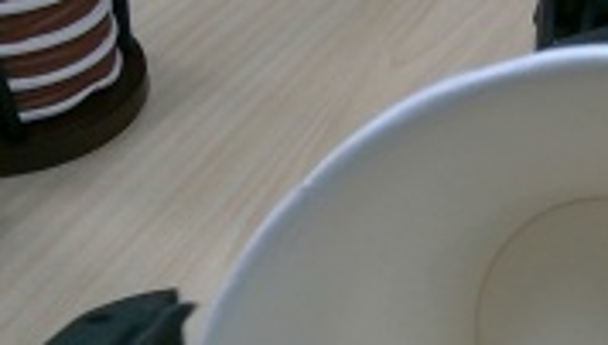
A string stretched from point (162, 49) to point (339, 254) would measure 30.6 cm.
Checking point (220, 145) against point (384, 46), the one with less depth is point (220, 145).
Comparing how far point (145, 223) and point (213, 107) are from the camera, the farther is point (213, 107).
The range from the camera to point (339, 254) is 7.4 cm.
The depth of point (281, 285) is 7.1 cm.
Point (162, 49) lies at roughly 36.7 cm from the camera.
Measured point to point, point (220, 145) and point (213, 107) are 2.5 cm apart.
